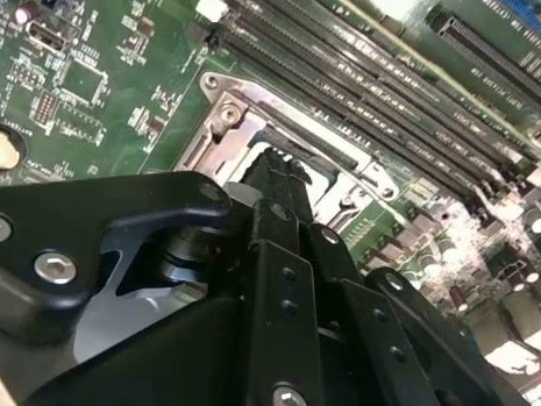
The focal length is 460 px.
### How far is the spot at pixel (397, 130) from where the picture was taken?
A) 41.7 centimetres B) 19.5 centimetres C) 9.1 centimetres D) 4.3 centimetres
B)

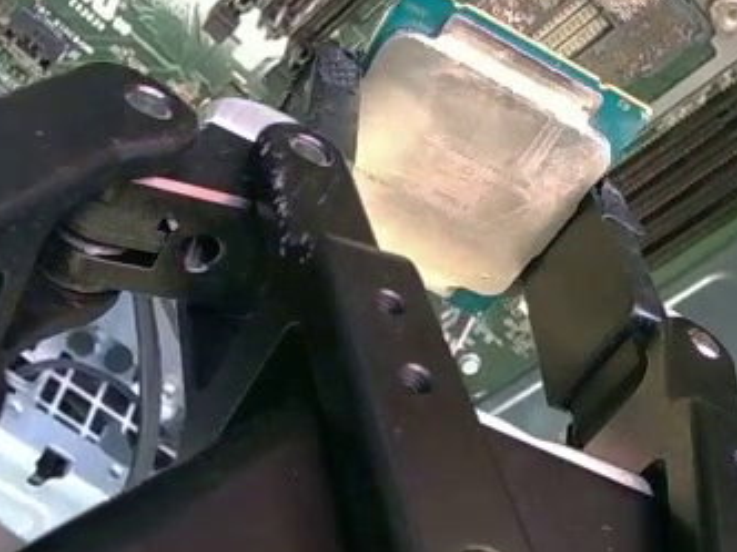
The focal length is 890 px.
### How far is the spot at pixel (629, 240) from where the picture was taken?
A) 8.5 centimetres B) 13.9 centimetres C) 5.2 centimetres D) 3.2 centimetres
B)

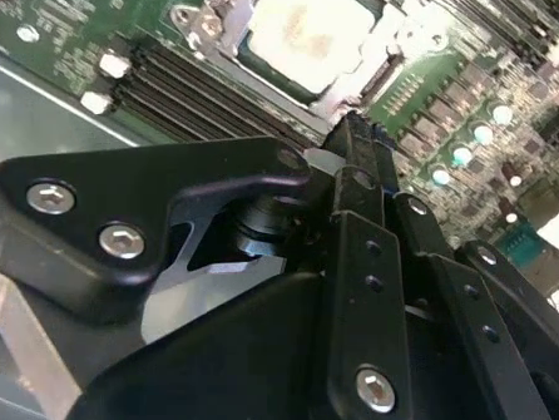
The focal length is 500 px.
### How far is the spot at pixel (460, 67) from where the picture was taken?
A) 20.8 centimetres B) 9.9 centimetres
A)

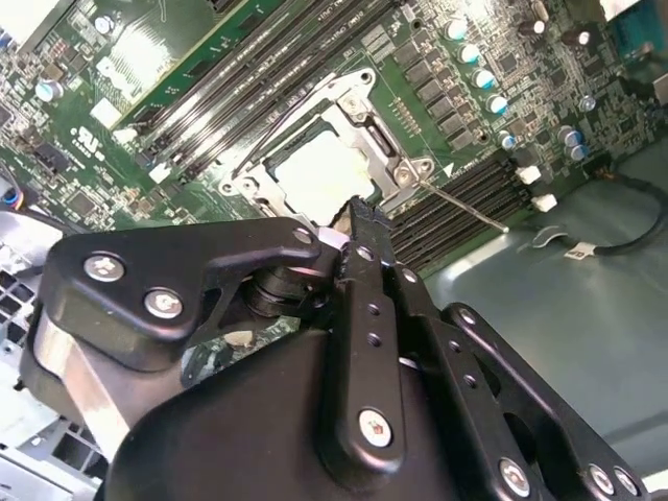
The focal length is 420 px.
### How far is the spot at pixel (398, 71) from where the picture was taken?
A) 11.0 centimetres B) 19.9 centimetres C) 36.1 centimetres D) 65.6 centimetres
B)

